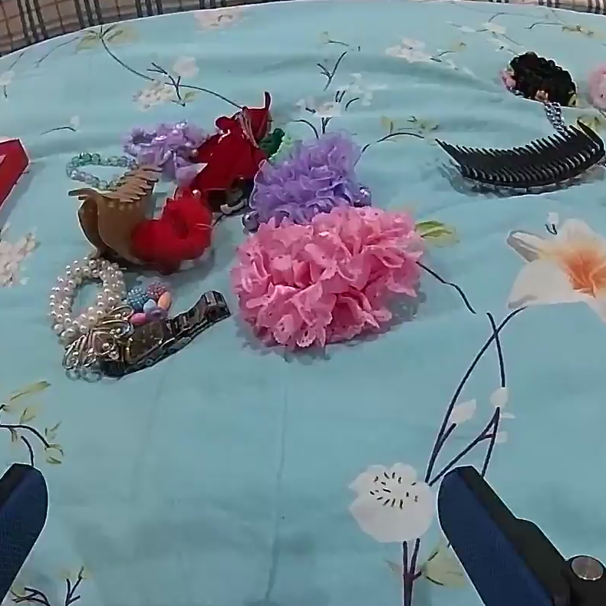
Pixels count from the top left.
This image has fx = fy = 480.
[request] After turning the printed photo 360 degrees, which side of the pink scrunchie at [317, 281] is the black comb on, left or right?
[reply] Right.
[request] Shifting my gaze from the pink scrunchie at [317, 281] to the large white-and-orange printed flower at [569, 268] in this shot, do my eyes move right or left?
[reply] Right.
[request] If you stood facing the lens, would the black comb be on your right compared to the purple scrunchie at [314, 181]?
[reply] No.
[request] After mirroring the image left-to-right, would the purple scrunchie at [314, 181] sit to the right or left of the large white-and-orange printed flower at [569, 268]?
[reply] Right.
